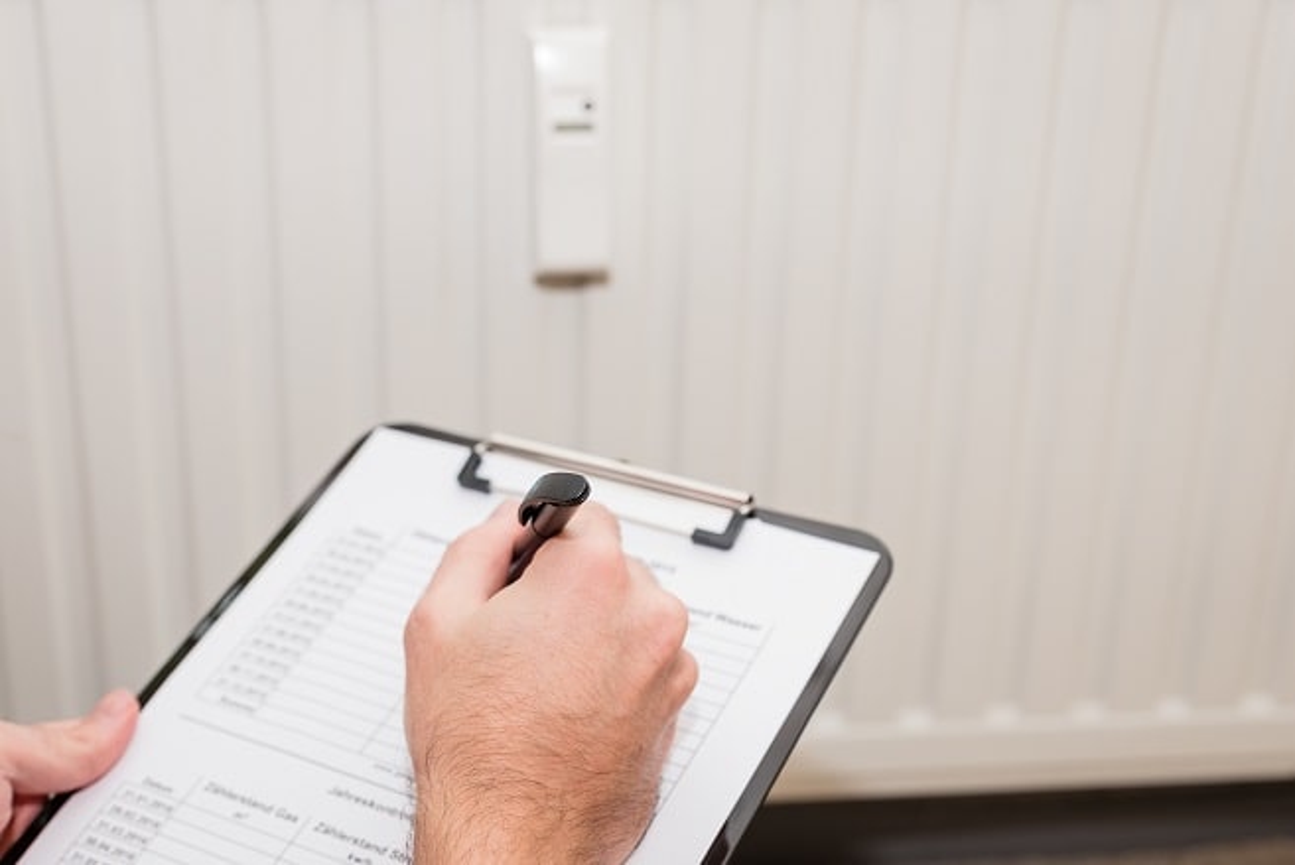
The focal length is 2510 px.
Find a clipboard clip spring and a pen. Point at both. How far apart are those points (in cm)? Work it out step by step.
Clipboard clip spring: at (617, 473), depth ~ 100.1 cm
Pen: at (546, 515), depth ~ 91.2 cm
Offset in the image plane ~ 2.8 cm
Depth offset = 100.1 - 91.2 = 8.9 cm
Total distance = sqrt(offset in the image plane**2 + depth offset**2) = sqrt(2.8**2 + 8.9**2) = 9.3 cm
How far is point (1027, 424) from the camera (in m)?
1.33
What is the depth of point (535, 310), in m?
1.26
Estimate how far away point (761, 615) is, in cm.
94.8
